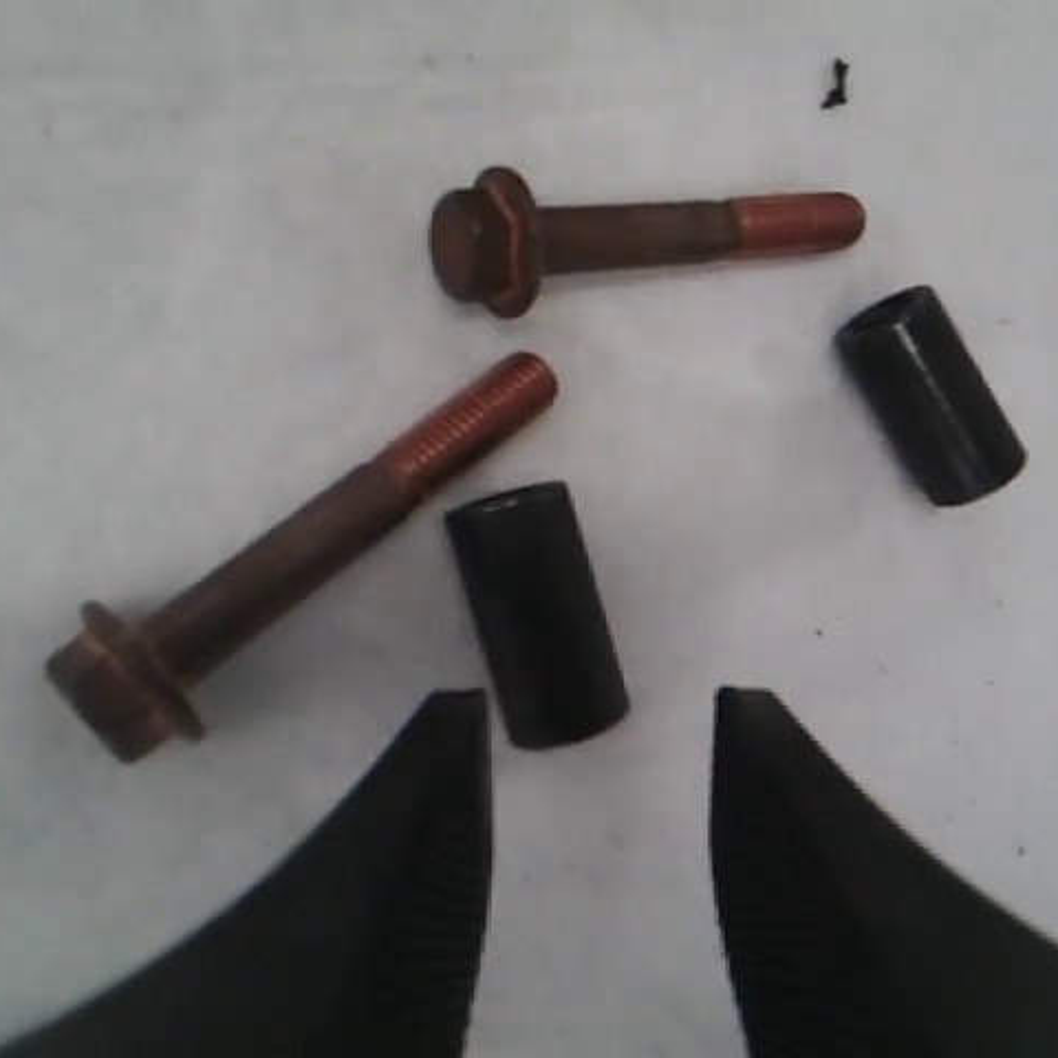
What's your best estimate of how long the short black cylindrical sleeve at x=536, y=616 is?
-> 0.03 m
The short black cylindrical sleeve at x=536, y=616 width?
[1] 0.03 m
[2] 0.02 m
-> 2
